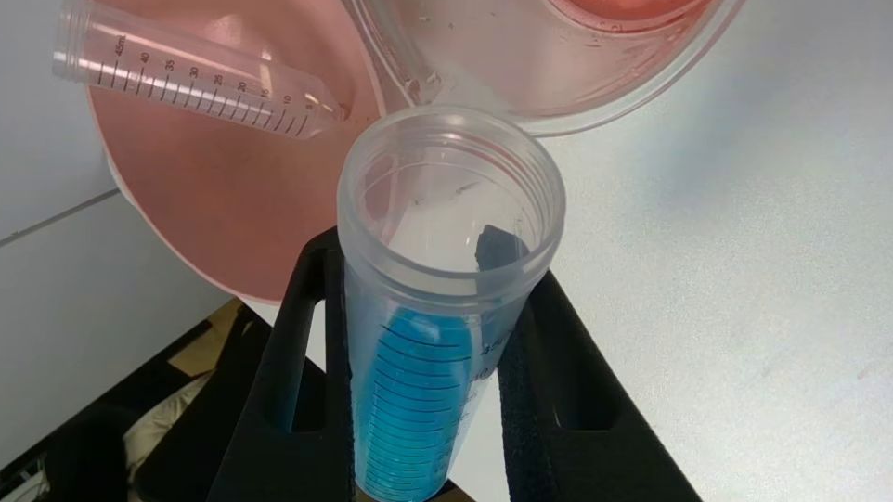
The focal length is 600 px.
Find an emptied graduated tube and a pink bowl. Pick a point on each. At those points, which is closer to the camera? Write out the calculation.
Emptied graduated tube: pixel (120, 52), depth ≈ 21.6 cm
Pink bowl: pixel (227, 185), depth ≈ 28.8 cm
Compare the depths: 21.6 < 28.8
Closer to the camera: emptied graduated tube
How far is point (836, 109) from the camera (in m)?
0.182
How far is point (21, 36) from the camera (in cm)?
28.9
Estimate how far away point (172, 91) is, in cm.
22.8
